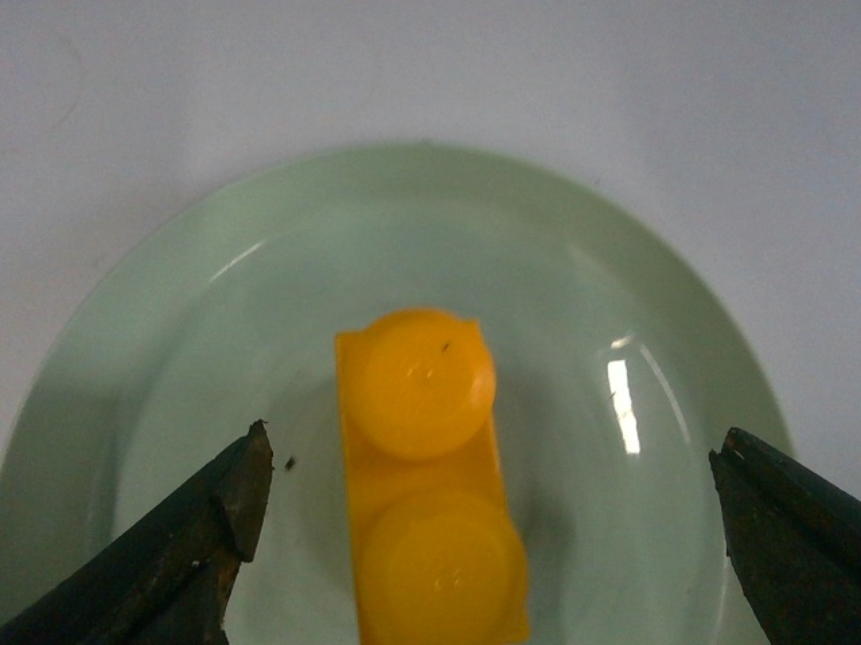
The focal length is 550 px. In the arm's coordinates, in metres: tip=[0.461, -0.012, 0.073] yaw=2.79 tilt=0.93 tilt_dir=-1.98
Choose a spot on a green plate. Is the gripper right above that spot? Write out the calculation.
Green plate: pixel (201, 282)
Where the gripper would land: (491, 461)
Error right in the image ≈ -0.069 m
Error up in the image ≈ 0.051 m
Image right, in the arm's axes = (cos(yaw), sin(yaw)) = (cos(2.79), sin(2.79)) = (-0.939, 0.344)
Image up, in the arm's axes = (-sin(yaw), cos(yaw)) = (-0.344, -0.939)
Move = error right * image right + error up * image up = -0.069 * (-0.939, 0.344) + 0.051 * (-0.344, -0.939) = (0.047, -0.072) m
Goal = tip + move = (0.461, -0.012) + (0.047, -0.072) = (0.508, -0.084) m
Length of the move = sqrt(0.047^2 + (-0.072)^2) = 0.086 m
Lined up (within 0.02 m)? 0.086 >= 0.02, so no
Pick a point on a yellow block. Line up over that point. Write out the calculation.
Yellow block: pixel (427, 473)
Where the gripper would land: (491, 461)
Error right in the image ≈ -0.013 m
Error up in the image ≈ -0.004 m
Image right, in the arm's axes = (cos(yaw), sin(yaw)) = (cos(2.79), sin(2.79)) = (-0.939, 0.344)
Image up, in the arm's axes = (-sin(yaw), cos(yaw)) = (-0.344, -0.939)
Move = error right * image right + error up * image up = -0.013 * (-0.939, 0.344) + (-0.004) * (-0.344, -0.939) = (0.014, -0.001) m
Goal = tip + move = (0.461, -0.012) + (0.014, -0.001) = (0.475, -0.013) m
Length of the move = sqrt(0.014^2 + (-0.001)^2) = 0.014 m
Lined up already (within 0.02 m)? 0.014 < 0.02, so yes
